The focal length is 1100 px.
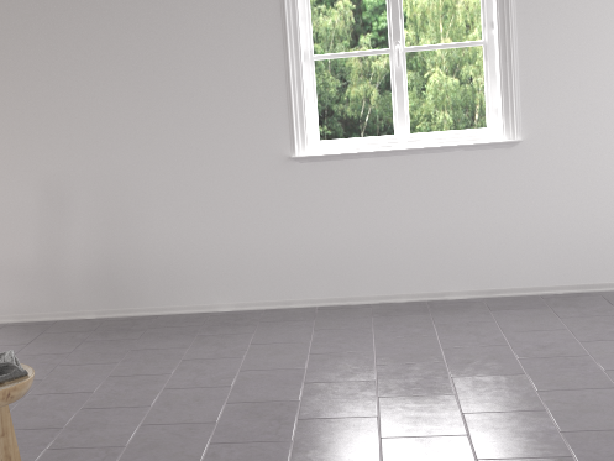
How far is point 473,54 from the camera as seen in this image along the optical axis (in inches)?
246

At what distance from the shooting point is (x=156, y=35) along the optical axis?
6.09 meters

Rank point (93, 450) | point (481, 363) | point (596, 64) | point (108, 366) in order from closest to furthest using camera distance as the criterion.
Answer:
point (93, 450) < point (481, 363) < point (108, 366) < point (596, 64)

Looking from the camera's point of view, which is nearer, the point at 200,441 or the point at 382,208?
the point at 200,441

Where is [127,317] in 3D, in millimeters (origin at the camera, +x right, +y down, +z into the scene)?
(-1039, 503, 6297)

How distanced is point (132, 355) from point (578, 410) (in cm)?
223

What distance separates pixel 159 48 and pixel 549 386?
2.94m

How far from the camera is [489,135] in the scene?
6271 millimetres

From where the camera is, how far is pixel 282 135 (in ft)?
20.1

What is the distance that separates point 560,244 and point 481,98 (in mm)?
917

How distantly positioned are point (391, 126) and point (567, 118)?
0.95m

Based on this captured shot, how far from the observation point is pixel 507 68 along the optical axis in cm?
606

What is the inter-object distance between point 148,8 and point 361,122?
1368 millimetres

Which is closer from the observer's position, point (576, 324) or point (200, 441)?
point (200, 441)

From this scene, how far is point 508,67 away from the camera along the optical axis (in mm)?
6041

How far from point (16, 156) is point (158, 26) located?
1.12m

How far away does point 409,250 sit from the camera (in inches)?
244

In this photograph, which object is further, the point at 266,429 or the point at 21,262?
the point at 21,262

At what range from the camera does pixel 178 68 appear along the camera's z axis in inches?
241

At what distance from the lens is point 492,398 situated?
4290mm

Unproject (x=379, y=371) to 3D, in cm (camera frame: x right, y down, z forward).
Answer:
(31, 61, 478)

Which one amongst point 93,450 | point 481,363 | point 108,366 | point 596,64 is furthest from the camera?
point 596,64

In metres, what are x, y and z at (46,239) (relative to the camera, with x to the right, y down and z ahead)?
(-1.52, 0.05, 6.28)
